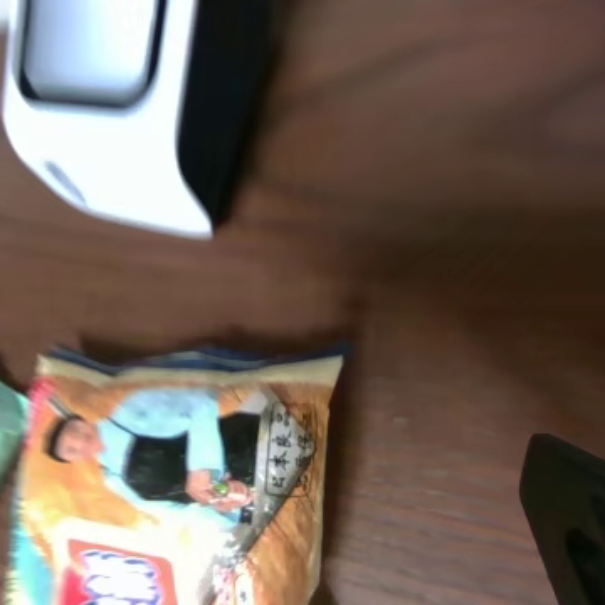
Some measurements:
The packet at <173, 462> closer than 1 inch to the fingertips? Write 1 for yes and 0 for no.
0

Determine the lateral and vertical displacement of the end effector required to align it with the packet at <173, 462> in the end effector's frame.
left: 16 mm and down: 44 mm

